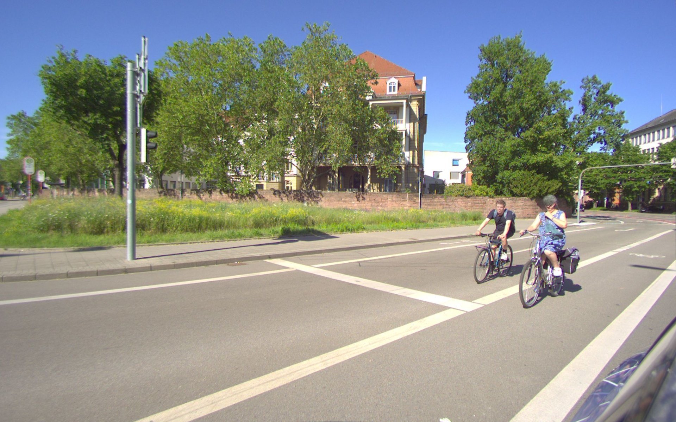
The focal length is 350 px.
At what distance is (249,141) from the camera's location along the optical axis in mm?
34486

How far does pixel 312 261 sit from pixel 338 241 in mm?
3658

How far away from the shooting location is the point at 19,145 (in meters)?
50.0

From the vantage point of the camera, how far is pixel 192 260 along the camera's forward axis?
28.7 feet

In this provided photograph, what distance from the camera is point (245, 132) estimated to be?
34.2 m

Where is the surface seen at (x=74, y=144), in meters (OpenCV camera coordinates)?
(-33.83, -7.85, 45.70)

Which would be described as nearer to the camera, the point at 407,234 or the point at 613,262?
the point at 613,262

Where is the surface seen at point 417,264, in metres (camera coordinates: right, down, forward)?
(2.19, 1.43, 9.08)

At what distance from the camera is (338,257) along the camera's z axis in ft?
33.3

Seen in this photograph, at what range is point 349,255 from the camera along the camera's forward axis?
10.7m

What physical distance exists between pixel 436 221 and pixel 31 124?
60.5 m

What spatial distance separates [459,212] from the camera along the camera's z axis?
30152 mm

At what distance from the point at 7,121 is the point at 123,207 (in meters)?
54.4

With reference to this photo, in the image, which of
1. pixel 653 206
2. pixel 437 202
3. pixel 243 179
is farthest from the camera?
pixel 653 206

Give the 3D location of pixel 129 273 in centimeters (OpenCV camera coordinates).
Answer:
(-441, 138, 755)

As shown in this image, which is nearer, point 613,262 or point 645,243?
point 613,262

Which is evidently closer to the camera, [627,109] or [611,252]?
[611,252]

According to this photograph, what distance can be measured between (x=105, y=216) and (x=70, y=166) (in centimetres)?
5051

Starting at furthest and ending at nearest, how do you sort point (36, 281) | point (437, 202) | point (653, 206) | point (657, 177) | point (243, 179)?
point (653, 206) → point (657, 177) → point (243, 179) → point (437, 202) → point (36, 281)

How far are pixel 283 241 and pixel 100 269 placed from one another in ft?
18.9

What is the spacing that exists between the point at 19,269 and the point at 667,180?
92146 mm

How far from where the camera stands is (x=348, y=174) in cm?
4983

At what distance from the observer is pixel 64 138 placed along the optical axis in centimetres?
4633
